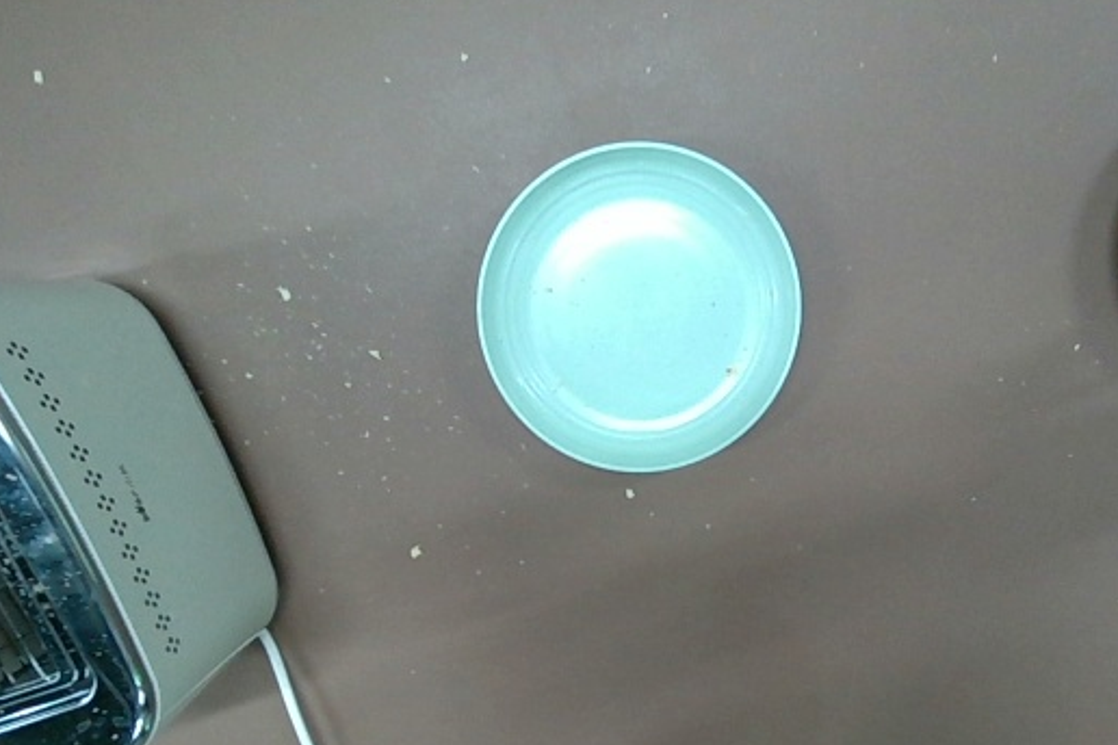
If you covered the left half of this photo with your hand, would most of the toaster still be visible?
A. yes
B. no
Answer:
B. no
After a top-bottom mirror of this image, would the toaster sit in the left or right half?
A. right
B. left
Answer:
B. left
